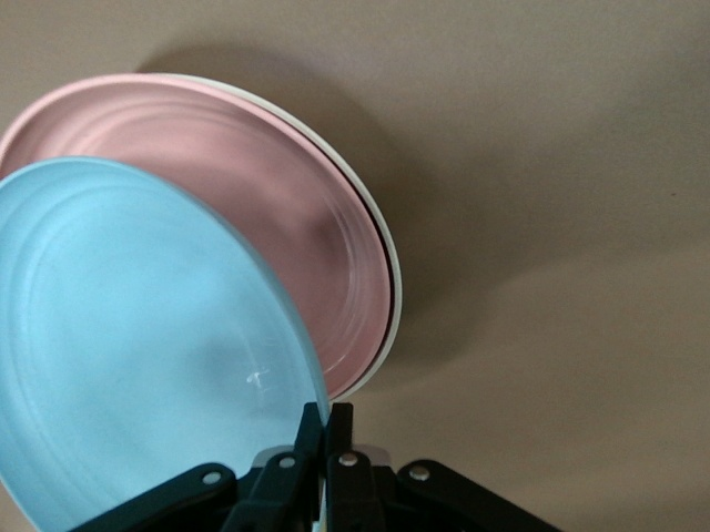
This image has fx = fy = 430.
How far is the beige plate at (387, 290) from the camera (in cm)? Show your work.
Real size ~ 16.6 cm
Opposite edges: (59, 90), (394, 312)
Size in the image = sqrt((394 - 59)**2 + (312 - 90)**2) = 402 px
Distance = focal length * real size / size in the image = 430 * 16.6 / 402 = 17.8 cm
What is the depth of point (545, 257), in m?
0.20
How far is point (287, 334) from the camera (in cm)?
15.6
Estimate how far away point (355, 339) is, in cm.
21.1
